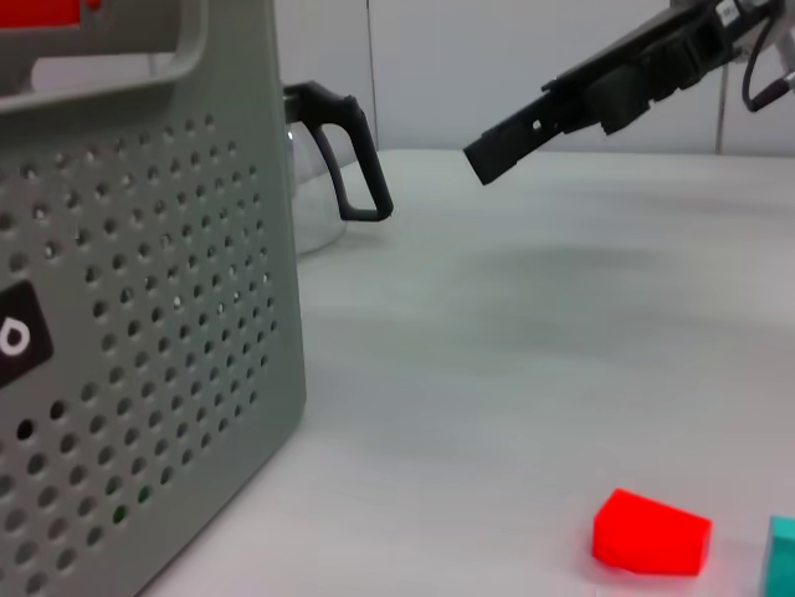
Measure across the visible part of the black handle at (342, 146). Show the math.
Physical size ≈ 10.9 cm
Edge pixels: (308, 83), (382, 219)
Size in the image = √((382 - 308)² + (219 - 83)²) = 155 px
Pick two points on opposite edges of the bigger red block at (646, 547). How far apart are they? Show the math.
Physical size ≈ 2.3 cm
Edge pixels: (638, 573), (662, 503)
Size in the image = √((662 - 638)² + (573 - 503)²) = 74 px
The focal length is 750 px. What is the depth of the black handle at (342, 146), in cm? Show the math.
Depth = focal length · physical size / size in the image = 750 · 10.9 / 155 = 52.7 cm
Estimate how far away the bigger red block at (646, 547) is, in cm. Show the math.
Depth = focal length · physical size / size in the image = 750 · 2.3 / 74 = 23.3 cm
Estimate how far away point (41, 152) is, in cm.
18.6
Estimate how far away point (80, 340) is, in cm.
20.3
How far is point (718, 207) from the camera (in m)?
0.603
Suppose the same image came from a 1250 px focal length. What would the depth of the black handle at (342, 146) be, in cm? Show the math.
Depth = focal length · physical size / size in the image = 1250 · 10.9 / 155 = 87.9 cm
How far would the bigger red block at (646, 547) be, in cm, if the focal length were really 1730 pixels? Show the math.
Depth = focal length · physical size / size in the image = 1730 · 2.3 / 74 = 53.8 cm
